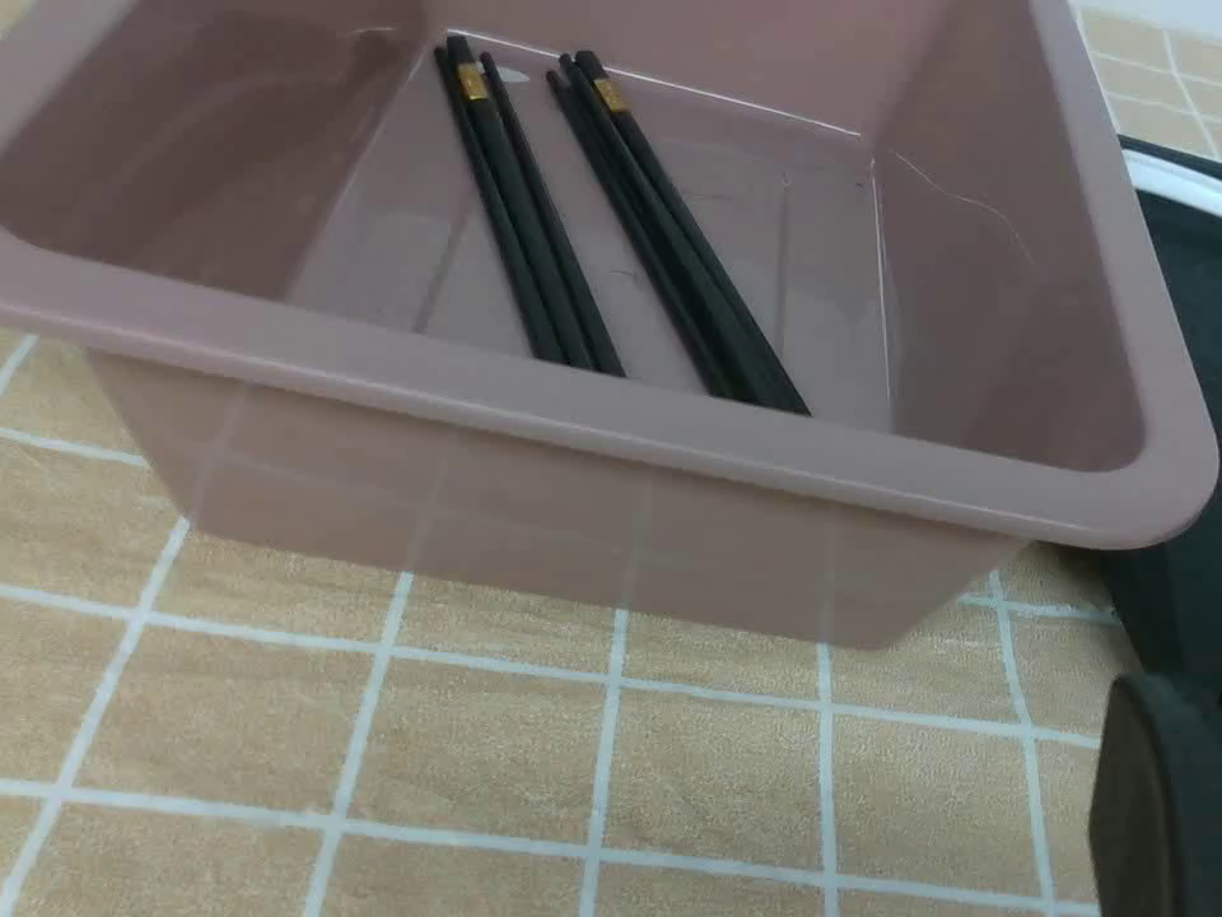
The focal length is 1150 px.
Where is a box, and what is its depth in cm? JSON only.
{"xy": [574, 422], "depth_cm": 17.2}
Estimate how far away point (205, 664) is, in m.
0.217
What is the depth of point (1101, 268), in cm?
24.6
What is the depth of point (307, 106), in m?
0.312
